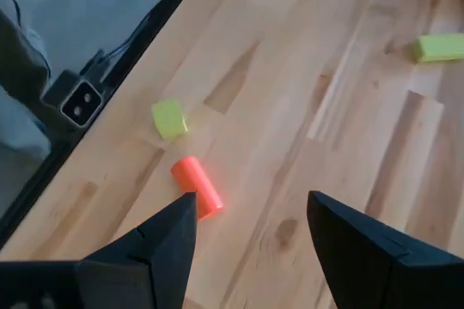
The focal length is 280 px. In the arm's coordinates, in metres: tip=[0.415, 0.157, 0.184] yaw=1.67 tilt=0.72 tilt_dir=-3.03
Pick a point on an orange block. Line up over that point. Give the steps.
Orange block: pixel (193, 181)
Spot straight below the gripper: (241, 239)
Gap right in the picture: about -0.049 m
Gap up in the picture: about 0.055 m
Picture right, in the arm's axes = (cos(yaw), sin(yaw)) = (cos(1.67), sin(1.67)) = (-0.099, 0.995)
Picture up, in the arm's axes = (-sin(yaw), cos(yaw)) = (-0.995, -0.099)
Move = gap right * picture right + gap up * picture up = -0.049 * (-0.099, 0.995) + 0.055 * (-0.995, -0.099) = (-0.050, -0.054) m
Goal = tip + move = (0.415, 0.157) + (-0.050, -0.054) = (0.365, 0.103) m
Length of the move = sqrt((-0.050)^2 + (-0.054)^2) = 0.074 m
Lined up already (within 0.02 m)? 0.074 >= 0.02, so no
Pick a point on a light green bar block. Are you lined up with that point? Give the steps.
Light green bar block: pixel (443, 47)
Spot straight below the gripper: (241, 239)
Gap right in the picture: about 0.256 m
Gap up in the picture: about 0.229 m
Picture right, in the arm's axes = (cos(yaw), sin(yaw)) = (cos(1.67), sin(1.67)) = (-0.099, 0.995)
Picture up, in the arm's axes = (-sin(yaw), cos(yaw)) = (-0.995, -0.099)
Move = gap right * picture right + gap up * picture up = 0.256 * (-0.099, 0.995) + 0.229 * (-0.995, -0.099) = (-0.253, 0.232) m
Goal = tip + move = (0.415, 0.157) + (-0.253, 0.232) = (0.162, 0.389) m
Length of the move = sqrt((-0.253)^2 + 0.232^2) = 0.343 m
Lined up (within 0.02 m)? 0.343 >= 0.02, so no
